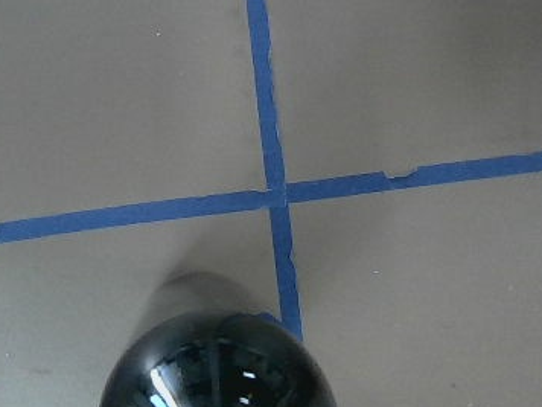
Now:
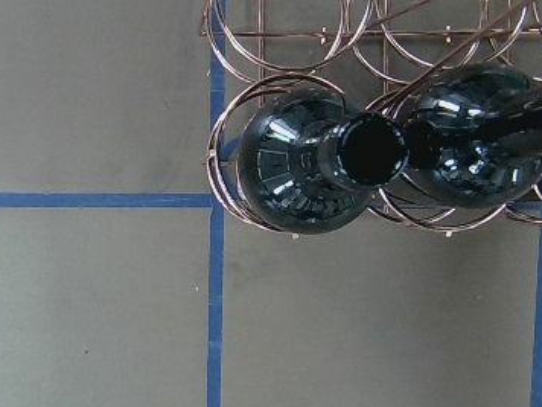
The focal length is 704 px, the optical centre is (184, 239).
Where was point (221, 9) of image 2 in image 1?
out of view
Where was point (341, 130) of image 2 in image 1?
out of view
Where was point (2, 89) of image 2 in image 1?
[447, 16]
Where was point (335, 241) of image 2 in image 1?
out of view
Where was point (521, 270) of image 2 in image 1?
out of view
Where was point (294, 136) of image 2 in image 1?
out of view
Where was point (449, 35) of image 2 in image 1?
out of view
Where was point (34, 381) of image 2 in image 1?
out of view
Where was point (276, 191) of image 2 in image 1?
out of view
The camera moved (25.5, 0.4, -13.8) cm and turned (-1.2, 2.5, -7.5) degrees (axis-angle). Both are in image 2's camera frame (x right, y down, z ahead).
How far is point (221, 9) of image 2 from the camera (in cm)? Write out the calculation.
In image 1: out of view, so can't triangulate
Depth by eye ≈ 48.5 cm
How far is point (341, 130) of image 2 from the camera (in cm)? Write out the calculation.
In image 1: out of view, so can't triangulate
Depth by eye ≈ 24.5 cm
